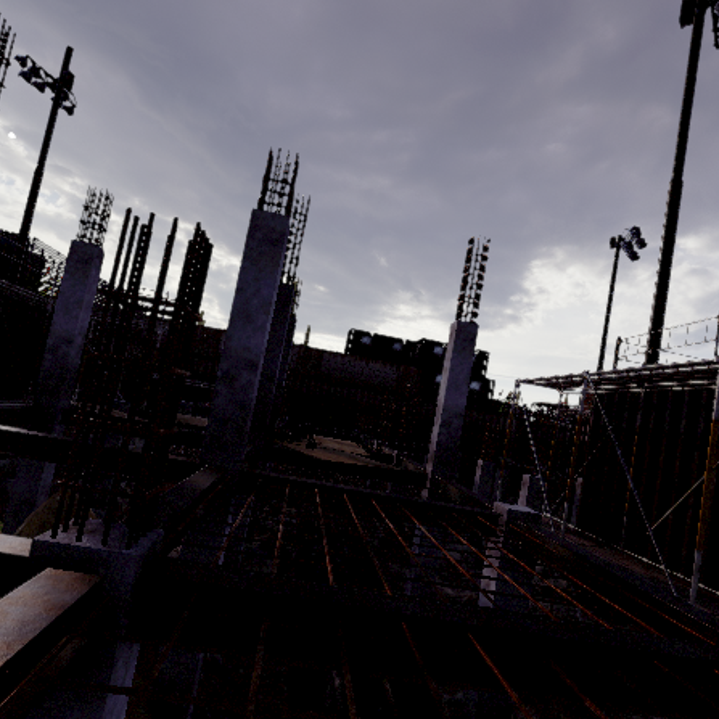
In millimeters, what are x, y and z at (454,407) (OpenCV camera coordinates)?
(2506, 1286, 13541)

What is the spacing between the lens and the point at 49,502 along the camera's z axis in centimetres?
940

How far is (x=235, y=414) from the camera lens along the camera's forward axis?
804 cm

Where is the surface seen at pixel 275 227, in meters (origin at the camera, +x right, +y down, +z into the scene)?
(-1.35, -2.12, 8.36)

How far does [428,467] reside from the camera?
13691mm

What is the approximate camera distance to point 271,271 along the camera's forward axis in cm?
829

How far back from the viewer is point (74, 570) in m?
2.99

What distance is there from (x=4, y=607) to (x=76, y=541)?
0.65 m

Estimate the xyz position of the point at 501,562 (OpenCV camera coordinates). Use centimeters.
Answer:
(230, 330, 829)

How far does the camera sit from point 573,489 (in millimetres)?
29460

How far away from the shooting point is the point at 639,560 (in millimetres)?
11580

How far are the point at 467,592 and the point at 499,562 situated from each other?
8.57 m

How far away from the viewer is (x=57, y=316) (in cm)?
1265

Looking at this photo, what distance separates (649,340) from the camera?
13.9 meters
